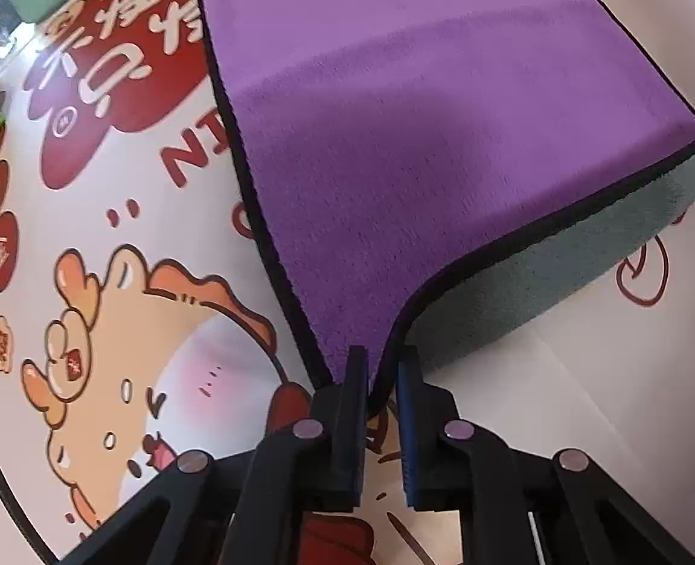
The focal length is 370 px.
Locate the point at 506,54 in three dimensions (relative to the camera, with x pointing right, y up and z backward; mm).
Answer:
(91, 132, -171)

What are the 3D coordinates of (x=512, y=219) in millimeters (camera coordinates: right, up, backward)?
(74, 28, -153)

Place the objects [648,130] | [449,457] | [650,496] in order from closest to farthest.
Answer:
1. [449,457]
2. [650,496]
3. [648,130]

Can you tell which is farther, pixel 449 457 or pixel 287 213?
pixel 287 213

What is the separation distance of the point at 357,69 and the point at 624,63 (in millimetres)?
185

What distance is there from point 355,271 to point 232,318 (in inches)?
2.32

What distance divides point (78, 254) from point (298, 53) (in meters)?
0.171

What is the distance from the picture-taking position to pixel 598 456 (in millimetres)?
133

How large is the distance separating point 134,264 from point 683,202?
0.309 m

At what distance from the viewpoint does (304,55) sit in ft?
0.589

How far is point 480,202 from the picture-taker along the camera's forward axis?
0.156 m

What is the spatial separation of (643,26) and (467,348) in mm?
310

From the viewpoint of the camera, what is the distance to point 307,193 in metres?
0.163

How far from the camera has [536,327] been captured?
5.84 inches

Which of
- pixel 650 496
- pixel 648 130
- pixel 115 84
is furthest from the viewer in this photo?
pixel 115 84

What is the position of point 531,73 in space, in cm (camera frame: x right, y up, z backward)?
(10.3, 11.9, -16.8)

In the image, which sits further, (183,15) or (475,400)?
(183,15)

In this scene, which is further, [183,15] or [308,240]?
[183,15]

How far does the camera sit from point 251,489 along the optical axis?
0.198 feet

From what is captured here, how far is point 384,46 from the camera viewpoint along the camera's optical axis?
17.7cm

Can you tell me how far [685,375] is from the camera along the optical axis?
134 millimetres

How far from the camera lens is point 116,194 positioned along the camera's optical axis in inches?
7.06

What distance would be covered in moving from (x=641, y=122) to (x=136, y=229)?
11.78 inches
